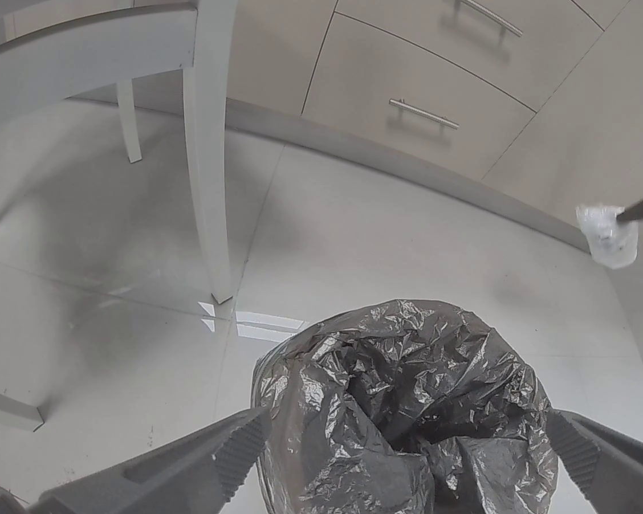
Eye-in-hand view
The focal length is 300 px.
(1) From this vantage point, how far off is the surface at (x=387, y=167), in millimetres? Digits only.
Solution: 738
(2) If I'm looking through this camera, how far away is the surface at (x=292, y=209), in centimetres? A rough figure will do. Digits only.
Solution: 61
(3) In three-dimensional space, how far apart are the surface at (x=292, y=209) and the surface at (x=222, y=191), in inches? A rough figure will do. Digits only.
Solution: 13
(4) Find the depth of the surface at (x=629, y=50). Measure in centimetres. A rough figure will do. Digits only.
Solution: 30
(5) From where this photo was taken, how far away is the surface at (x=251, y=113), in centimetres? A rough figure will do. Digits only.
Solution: 66
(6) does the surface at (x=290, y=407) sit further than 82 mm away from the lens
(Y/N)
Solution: Y
